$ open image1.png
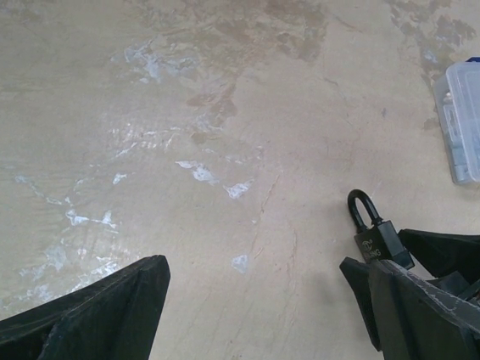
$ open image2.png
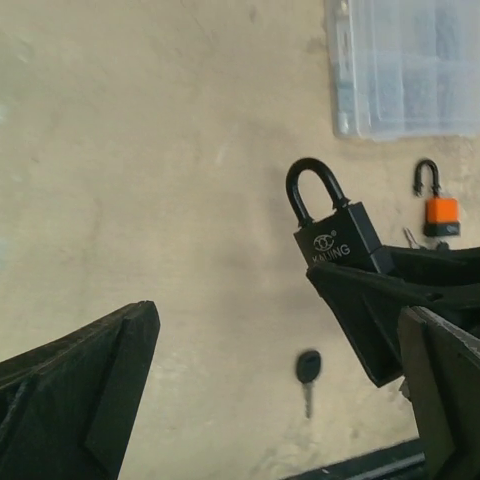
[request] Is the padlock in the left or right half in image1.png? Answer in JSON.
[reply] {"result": "right"}
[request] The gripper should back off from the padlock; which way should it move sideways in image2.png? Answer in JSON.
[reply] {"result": "left"}
